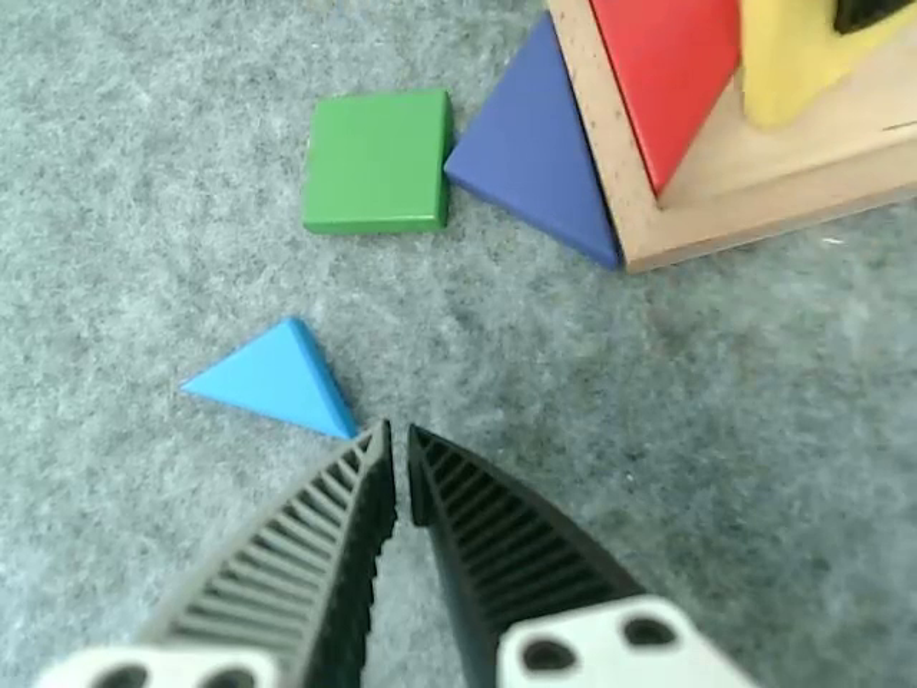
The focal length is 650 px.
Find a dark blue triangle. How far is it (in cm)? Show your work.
Pixel: (538, 144)
Edges: (450, 180), (585, 139)
Apparent size = √((585 - 450)² + (180 - 139)²) = 141 px
Real size ≈ 3.3 cm
Depth = focal length · real size / apparent size = 650 · 3.3 / 141 = 15.2 cm
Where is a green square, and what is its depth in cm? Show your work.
Pixel: (376, 161)
Edges: (305, 160), (443, 160)
Apparent size = 443 - 305 = 138 px
Real size ≈ 3.6 cm
Depth = focal length · real size / apparent size = 650 · 3.6 / 138 = 17.0 cm
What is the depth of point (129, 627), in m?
0.165
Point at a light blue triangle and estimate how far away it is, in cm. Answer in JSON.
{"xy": [274, 379], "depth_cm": 16.3}
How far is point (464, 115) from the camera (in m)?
0.170
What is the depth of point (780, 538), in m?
0.139
